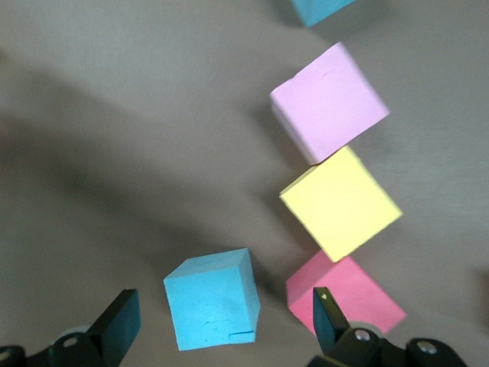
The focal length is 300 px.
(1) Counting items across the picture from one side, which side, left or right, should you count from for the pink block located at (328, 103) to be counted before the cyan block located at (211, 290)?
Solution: right
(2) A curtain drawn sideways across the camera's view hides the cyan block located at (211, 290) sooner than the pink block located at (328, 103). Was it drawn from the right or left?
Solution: left
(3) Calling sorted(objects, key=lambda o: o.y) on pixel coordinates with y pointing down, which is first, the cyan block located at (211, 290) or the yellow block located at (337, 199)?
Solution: the yellow block
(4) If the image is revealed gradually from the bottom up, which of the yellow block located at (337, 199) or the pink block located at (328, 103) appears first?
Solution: the yellow block
